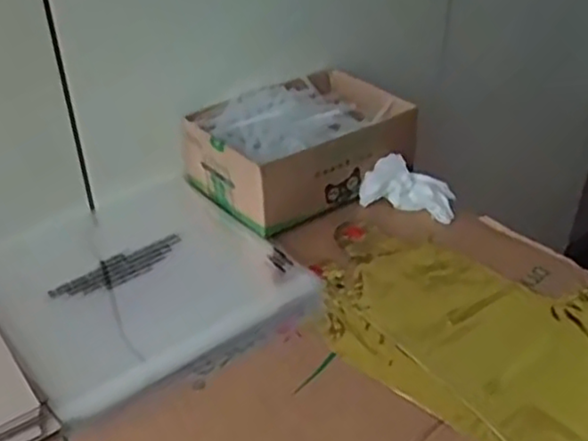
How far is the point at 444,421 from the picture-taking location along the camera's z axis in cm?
44.2

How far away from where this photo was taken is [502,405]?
449 mm

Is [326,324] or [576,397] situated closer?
[576,397]

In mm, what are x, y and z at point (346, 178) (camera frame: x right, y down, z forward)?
(47, -37, 621)

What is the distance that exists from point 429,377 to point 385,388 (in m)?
0.033

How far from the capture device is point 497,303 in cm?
52.2

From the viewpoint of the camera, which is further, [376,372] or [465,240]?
[465,240]

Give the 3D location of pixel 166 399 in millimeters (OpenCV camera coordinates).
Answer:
(-85, 119, 460)

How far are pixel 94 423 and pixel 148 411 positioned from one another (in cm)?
3.4

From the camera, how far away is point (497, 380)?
18.25 inches

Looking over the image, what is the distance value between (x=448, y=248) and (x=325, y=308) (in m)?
0.130

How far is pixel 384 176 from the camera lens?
634 mm

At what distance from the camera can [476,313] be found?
516 mm

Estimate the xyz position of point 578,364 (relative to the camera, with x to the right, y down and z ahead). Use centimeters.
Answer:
(19.3, 9.8, 47.3)

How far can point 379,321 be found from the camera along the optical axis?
515mm

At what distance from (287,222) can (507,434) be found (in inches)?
10.01

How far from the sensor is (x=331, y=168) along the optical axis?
0.611 m

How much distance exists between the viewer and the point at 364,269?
22.13 inches

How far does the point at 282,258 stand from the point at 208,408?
154 mm

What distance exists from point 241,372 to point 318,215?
0.201m

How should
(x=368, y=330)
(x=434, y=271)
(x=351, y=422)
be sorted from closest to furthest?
(x=351, y=422) < (x=368, y=330) < (x=434, y=271)

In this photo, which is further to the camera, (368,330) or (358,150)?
(358,150)

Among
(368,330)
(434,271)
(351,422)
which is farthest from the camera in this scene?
(434,271)
